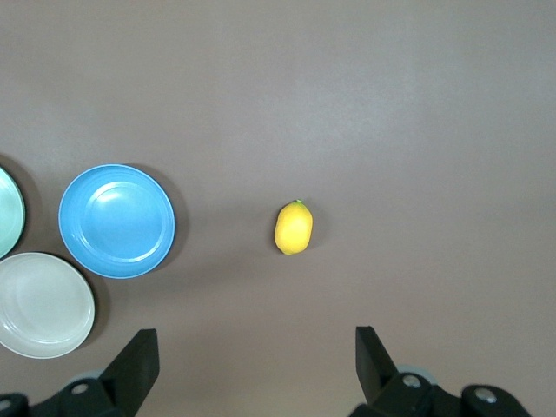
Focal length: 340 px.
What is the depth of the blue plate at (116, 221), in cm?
57.1
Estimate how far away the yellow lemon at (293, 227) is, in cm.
55.0
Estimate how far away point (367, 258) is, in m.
0.601
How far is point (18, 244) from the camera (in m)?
0.600
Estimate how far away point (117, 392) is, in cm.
11.3
